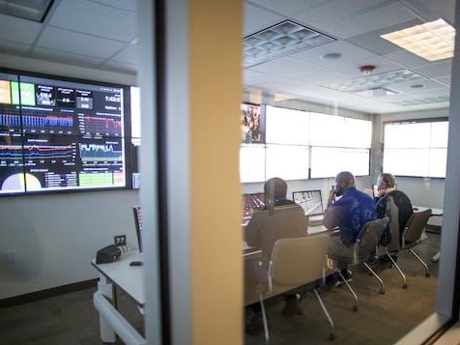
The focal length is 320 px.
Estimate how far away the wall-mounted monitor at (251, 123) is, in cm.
152.8
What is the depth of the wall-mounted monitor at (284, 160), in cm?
231.6
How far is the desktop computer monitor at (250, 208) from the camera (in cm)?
208.3
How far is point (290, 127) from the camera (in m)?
2.336
